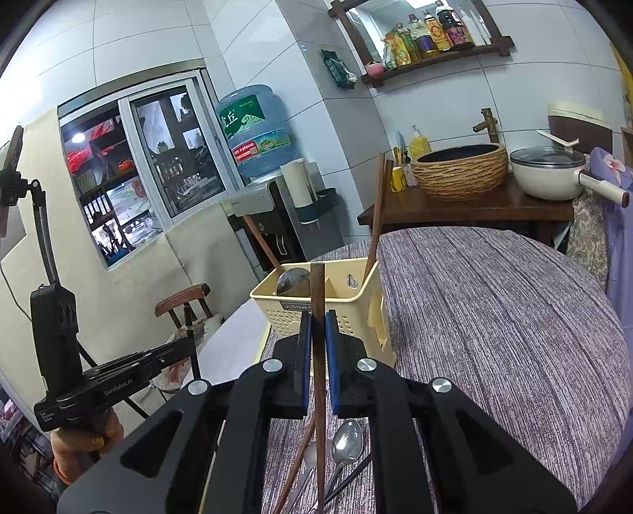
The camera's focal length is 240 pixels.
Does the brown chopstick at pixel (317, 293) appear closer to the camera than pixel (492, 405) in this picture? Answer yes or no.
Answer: Yes.
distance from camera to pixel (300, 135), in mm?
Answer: It's roughly 962 millimeters from the lens.
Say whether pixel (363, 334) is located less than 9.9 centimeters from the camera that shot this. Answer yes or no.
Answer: No.
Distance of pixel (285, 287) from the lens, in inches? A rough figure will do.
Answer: Its depth is about 10 inches.
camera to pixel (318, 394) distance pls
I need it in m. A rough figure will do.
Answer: Roughly 0.12 meters from the viewpoint.
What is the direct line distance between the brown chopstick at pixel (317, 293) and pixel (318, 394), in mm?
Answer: 57 millimeters or so.
